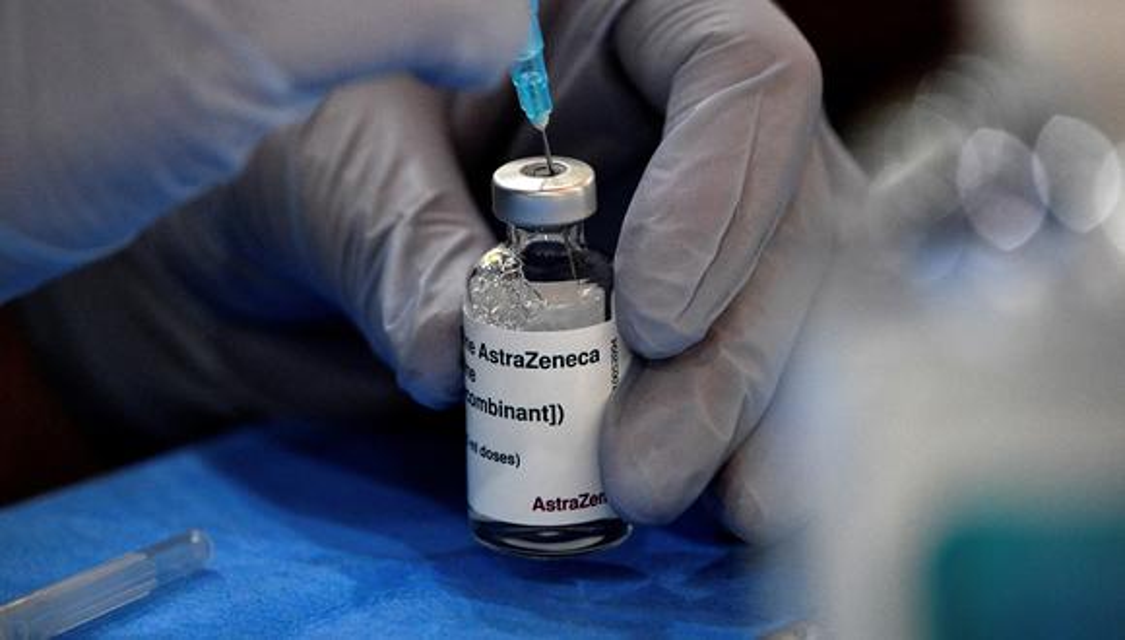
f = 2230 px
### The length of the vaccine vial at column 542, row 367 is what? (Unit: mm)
52 mm

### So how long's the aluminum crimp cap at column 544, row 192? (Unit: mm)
13 mm

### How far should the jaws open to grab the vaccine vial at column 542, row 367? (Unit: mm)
20 mm

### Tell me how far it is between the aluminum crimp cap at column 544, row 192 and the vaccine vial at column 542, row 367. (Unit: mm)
23 mm

